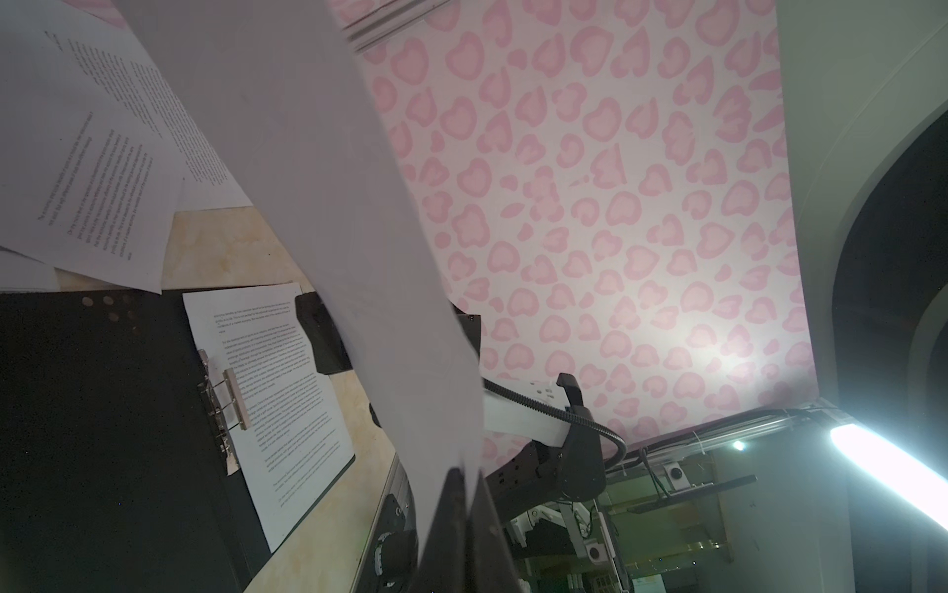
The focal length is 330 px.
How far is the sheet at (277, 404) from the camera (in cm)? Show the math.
Real size ~ 29.8 cm
Edge pixels: (238, 288), (311, 506)
Apparent size = sqrt((311 - 238)**2 + (506 - 288)**2) = 230 px
Distance from the camera = focal length * real size / apparent size = 330 * 29.8 / 230 = 42.8 cm
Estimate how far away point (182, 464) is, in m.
0.325
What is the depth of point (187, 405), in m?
0.347
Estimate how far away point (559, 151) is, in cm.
66.2
